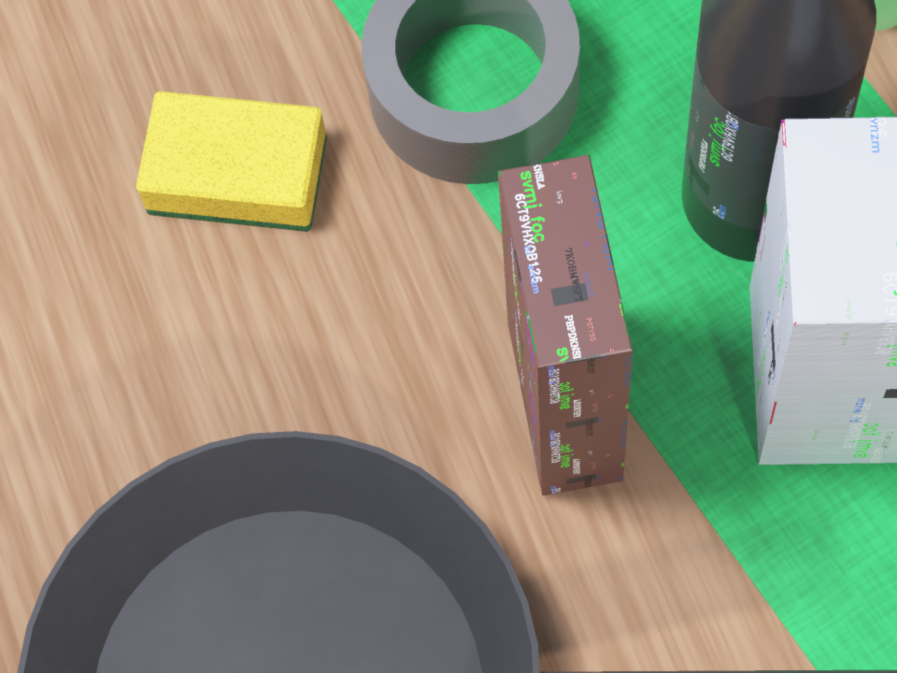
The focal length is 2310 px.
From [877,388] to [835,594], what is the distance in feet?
0.414

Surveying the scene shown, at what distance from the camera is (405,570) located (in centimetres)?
111.2

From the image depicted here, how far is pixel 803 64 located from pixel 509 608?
28.5cm

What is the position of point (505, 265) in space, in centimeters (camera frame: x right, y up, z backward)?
(2.6, 3.3, -108.0)

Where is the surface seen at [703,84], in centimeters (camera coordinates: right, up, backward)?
(11.4, 11.3, -103.7)

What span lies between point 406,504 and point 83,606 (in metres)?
0.160

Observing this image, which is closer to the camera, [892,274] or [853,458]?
[892,274]

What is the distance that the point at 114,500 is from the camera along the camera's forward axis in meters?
1.089

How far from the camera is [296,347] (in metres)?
1.161

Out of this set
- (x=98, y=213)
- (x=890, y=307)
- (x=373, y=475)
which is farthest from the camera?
(x=98, y=213)

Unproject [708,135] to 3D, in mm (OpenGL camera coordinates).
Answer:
(120, 93, -1067)

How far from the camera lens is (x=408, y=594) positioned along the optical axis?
1108 millimetres

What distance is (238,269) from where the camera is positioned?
1178 millimetres

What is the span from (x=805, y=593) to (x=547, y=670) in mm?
129

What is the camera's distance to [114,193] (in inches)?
47.14

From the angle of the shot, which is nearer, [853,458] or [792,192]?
[792,192]

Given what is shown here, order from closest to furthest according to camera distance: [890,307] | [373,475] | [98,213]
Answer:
[890,307]
[373,475]
[98,213]

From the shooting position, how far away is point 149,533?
110.8cm

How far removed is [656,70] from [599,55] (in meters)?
0.031

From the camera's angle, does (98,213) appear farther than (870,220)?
Yes

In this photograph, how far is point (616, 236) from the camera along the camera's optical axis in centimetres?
117.4

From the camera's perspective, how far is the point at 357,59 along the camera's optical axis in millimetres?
1219

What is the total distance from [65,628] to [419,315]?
0.235 meters
